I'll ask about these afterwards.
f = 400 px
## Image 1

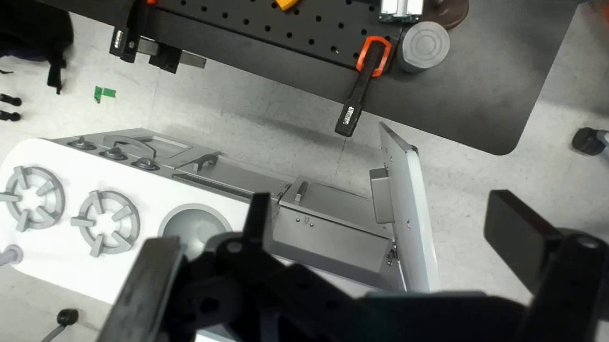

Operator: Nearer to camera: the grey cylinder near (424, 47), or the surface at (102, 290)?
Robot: The grey cylinder near (424, 47).
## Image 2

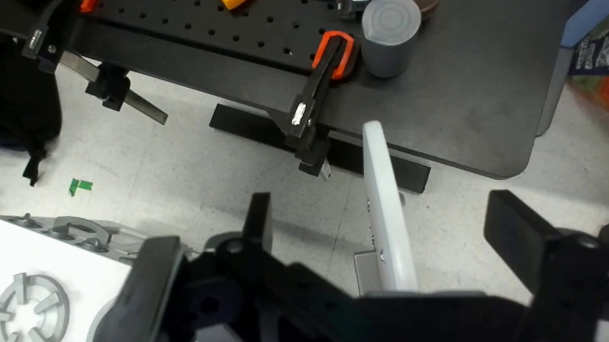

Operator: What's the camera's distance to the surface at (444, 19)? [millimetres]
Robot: Approx. 355 millimetres.
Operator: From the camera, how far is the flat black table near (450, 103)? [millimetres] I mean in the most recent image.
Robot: Approx. 345 millimetres.
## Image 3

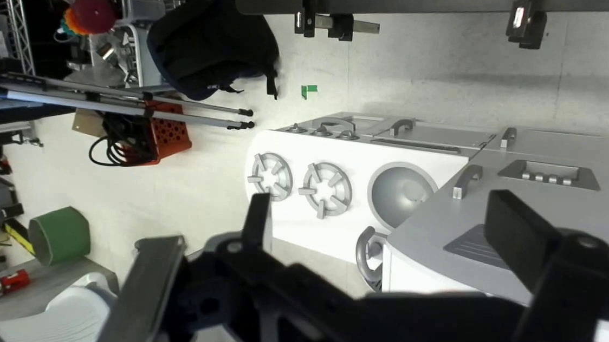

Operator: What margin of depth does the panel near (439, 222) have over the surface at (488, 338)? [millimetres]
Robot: Approx. 425 millimetres.
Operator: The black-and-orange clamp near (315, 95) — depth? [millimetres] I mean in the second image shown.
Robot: Approx. 328 millimetres.
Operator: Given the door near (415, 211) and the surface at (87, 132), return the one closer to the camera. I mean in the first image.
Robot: The door near (415, 211).
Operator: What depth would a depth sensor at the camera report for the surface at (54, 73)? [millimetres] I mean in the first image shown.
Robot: Approx. 1242 millimetres.
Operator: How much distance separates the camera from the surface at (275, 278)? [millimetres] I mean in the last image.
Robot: Approx. 94 millimetres.
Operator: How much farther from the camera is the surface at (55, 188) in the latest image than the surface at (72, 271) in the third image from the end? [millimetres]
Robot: 2153 millimetres.
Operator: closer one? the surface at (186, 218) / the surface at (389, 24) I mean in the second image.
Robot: The surface at (389, 24).
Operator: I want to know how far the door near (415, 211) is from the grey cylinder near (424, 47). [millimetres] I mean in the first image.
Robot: Approx. 157 millimetres.
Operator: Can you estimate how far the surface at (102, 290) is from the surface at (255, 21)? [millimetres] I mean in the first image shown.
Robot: Approx. 717 millimetres.
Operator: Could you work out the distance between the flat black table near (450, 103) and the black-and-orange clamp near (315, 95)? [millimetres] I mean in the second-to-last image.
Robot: Approx. 120 millimetres.
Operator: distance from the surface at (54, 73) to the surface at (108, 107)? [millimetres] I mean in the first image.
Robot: Approx. 185 millimetres.
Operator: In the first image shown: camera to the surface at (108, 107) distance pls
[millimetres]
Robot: Approx. 1278 millimetres.
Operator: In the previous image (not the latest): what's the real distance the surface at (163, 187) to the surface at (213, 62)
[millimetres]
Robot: Approx. 852 millimetres.
